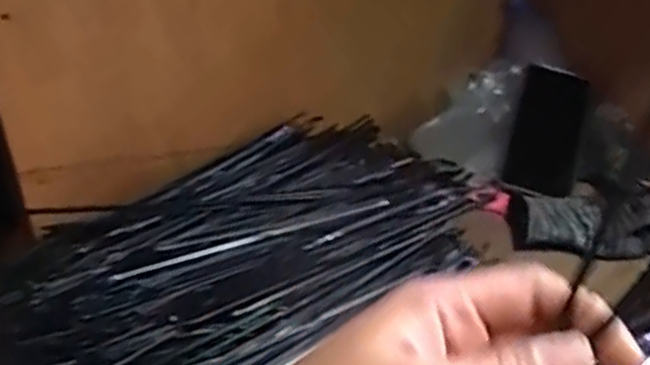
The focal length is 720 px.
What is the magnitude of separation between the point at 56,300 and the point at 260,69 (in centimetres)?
37.0

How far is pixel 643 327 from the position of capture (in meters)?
0.51

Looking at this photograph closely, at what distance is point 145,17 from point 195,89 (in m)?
0.14

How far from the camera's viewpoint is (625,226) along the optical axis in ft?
2.12

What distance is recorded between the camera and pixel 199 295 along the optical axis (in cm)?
50.0

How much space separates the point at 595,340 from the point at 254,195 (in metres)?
0.39

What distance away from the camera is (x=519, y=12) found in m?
0.82

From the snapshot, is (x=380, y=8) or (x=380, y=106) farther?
(x=380, y=106)

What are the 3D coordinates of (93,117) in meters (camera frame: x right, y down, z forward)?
(-0.213, -0.060, 0.662)

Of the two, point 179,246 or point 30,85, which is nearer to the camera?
point 179,246

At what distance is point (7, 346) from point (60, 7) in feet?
0.80

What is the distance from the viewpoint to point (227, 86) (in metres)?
0.77

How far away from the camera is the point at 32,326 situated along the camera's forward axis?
1.632 ft

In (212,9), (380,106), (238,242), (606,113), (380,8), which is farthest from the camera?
(380,106)

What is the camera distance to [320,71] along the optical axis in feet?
2.84

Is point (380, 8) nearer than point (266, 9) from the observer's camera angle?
No

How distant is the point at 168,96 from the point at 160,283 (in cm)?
26.6

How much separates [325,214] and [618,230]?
0.28m

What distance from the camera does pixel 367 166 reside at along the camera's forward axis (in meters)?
0.64

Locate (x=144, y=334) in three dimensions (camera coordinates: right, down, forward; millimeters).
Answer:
(-122, 103, 488)

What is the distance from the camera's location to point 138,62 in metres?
0.64

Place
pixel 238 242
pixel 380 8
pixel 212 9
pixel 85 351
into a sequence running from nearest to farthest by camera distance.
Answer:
pixel 85 351
pixel 238 242
pixel 212 9
pixel 380 8

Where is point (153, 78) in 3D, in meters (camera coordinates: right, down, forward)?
(-0.161, -0.098, 0.676)
